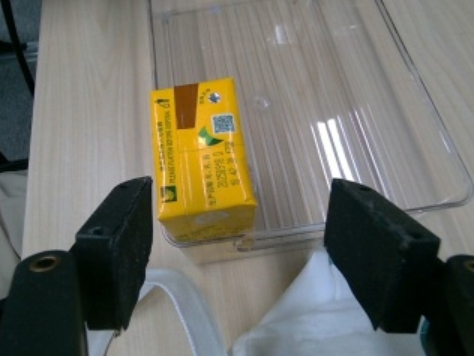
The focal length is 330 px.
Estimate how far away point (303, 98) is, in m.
0.28
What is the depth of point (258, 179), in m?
0.26
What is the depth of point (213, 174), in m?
0.13
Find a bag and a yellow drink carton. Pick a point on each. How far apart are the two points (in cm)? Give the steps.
Bag: at (309, 326), depth ≈ 17.0 cm
Yellow drink carton: at (203, 156), depth ≈ 13.7 cm
Offset across the image ≈ 10.3 cm
Depth offset = 17.0 - 13.7 = 3.3 cm
Straight-line distance = √(offset across the image² + depth offset²) = √(10.3² + 3.3²) = 10.8 cm
